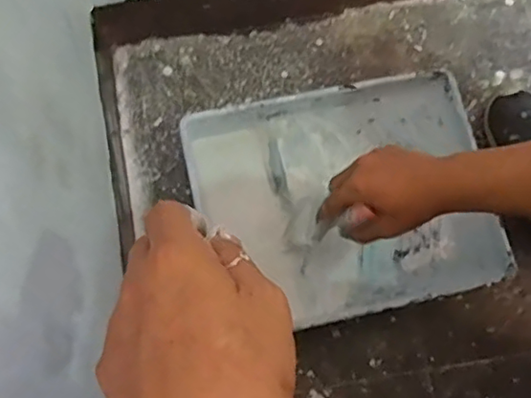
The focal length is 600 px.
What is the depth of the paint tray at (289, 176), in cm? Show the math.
Edges: (196, 208), (476, 142)
Physical size ≈ 36.5 cm
Apparent size = √((476 - 196)² + (208 - 142)²) = 288 px
Distance = focal length × physical size / apparent size = 600 × 36.5 / 288 = 76.0 cm
